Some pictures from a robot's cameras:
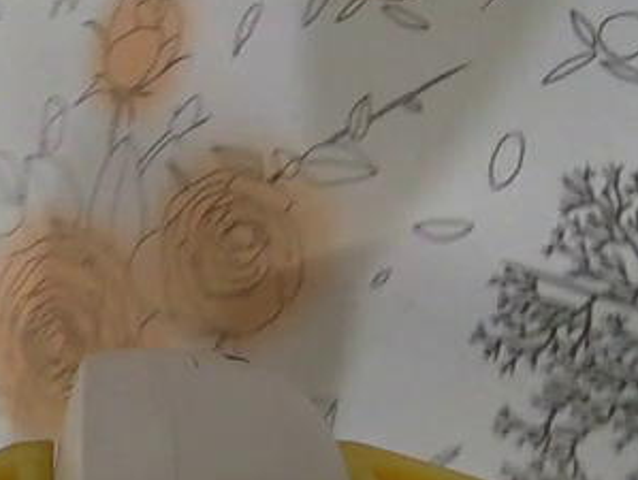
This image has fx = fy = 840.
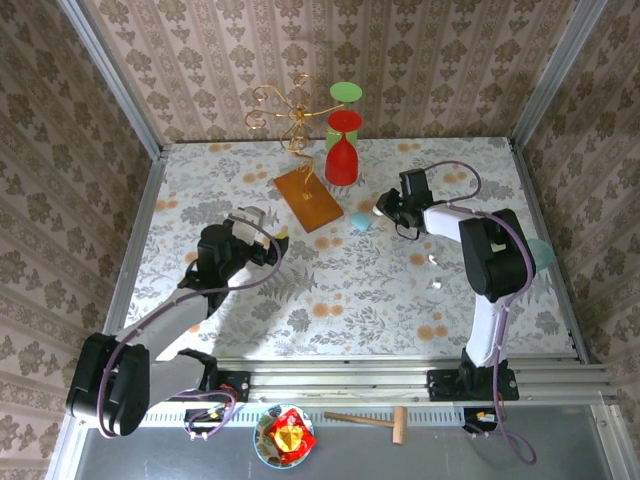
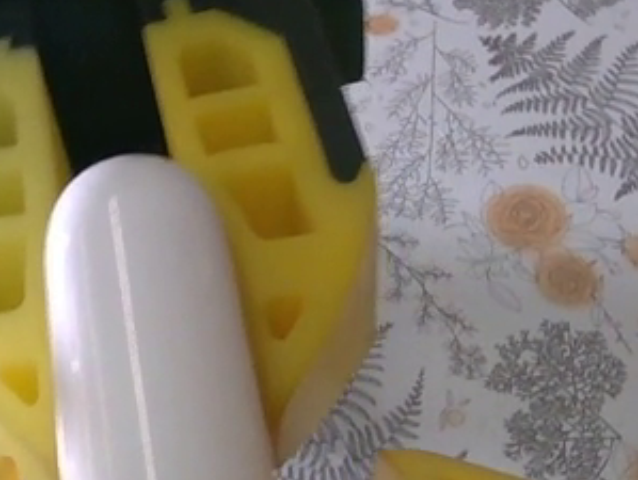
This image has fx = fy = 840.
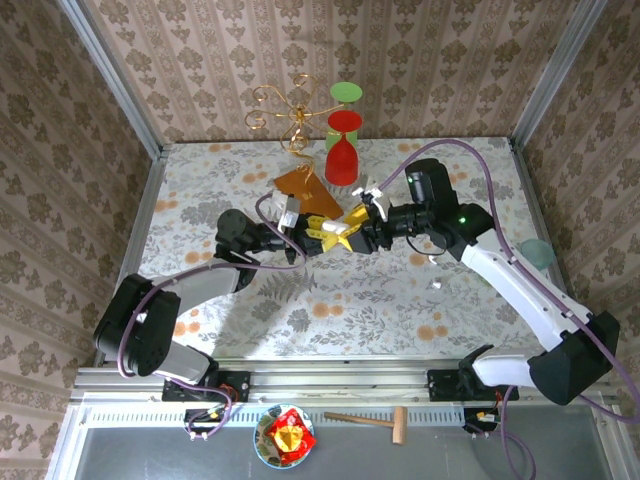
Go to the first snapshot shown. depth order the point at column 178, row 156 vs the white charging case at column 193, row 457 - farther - The point at column 178, row 156
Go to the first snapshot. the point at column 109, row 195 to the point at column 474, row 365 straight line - 68 mm
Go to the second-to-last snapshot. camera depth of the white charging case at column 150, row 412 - 83 mm
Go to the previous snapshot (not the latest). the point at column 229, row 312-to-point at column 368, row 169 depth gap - 22 mm
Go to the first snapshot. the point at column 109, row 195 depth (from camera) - 143 mm
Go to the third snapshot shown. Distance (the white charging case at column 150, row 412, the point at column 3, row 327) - 28 mm
